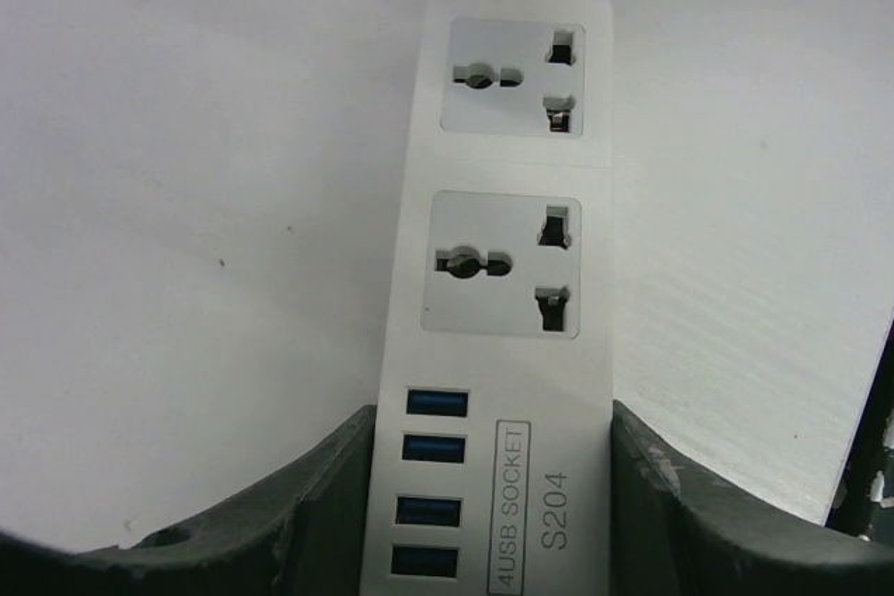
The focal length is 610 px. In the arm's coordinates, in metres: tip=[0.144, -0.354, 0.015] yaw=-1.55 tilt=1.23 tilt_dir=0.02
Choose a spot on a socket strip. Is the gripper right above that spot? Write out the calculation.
Socket strip: at (499, 324)
Going straight down, the gripper lands at: (492, 415)
Gap right in the picture ~ 0.001 m
Gap up in the picture ~ 0.014 m
Picture right, in the arm's axes = (cos(yaw), sin(yaw)) = (cos(-1.55), sin(-1.55)) = (0.021, -1.000)
Picture up, in the arm's axes = (-sin(yaw), cos(yaw)) = (1.000, 0.021)
Move = gap right * picture right + gap up * picture up = 0.001 * (0.021, -1.000) + 0.014 * (1.000, 0.021) = (0.014, -0.001) m
New position = tip + move = (0.144, -0.354) + (0.014, -0.001) = (0.158, -0.355) m
Length of the move = sqrt(0.014**2 + (-0.001)**2) = 0.014 m
Lined up (within 0.02 m)? 0.014 < 0.02, so yes
